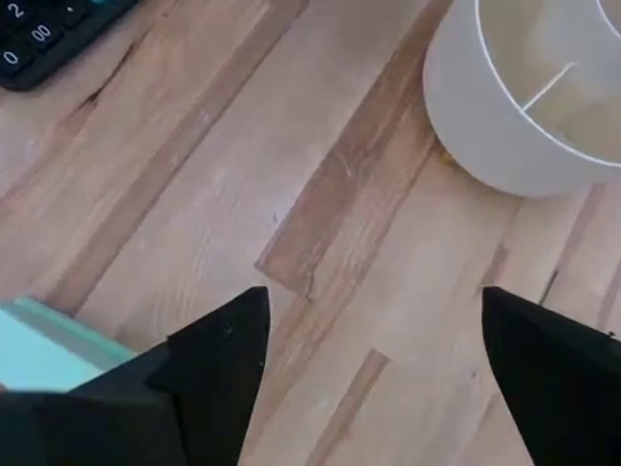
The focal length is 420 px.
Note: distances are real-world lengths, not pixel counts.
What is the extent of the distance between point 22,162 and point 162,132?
0.079 m

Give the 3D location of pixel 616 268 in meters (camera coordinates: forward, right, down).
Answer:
(0.294, 0.228, 0.027)

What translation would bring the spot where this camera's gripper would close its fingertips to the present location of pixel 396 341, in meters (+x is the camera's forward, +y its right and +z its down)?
(0.156, 0.038, 0.049)

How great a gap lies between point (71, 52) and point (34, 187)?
8.2 cm

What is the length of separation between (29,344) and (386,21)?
0.293 meters

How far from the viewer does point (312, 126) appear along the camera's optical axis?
10.99 inches

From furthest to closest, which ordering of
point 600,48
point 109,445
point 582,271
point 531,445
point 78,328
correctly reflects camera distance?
point 582,271, point 78,328, point 600,48, point 531,445, point 109,445

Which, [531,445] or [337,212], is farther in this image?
[337,212]

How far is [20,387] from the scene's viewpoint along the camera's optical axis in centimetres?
19.8

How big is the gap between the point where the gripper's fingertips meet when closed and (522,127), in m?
0.146

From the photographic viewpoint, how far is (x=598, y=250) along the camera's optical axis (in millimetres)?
294

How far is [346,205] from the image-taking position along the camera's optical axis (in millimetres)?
274

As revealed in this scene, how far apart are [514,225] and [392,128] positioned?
11.0 centimetres

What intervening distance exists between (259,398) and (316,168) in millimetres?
146

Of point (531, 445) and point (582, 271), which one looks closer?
point (531, 445)

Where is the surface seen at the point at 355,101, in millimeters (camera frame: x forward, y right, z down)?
(286, 31, -90)

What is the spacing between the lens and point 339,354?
260 mm

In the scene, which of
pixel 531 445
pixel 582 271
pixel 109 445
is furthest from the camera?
pixel 582 271

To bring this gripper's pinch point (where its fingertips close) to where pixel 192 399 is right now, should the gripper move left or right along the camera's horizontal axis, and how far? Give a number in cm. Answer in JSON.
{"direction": "left", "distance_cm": 3.6}

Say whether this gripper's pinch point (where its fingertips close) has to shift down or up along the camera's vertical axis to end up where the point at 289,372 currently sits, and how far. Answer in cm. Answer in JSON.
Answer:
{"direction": "down", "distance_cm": 6.4}

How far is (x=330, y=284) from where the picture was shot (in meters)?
0.266

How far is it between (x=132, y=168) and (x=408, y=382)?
21.6cm

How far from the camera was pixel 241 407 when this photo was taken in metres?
0.086

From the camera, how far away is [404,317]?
10.54 inches

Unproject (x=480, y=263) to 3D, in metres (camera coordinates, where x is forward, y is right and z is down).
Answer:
(0.280, 0.117, 0.021)

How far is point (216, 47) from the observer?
0.912 ft

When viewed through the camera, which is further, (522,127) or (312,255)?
(312,255)
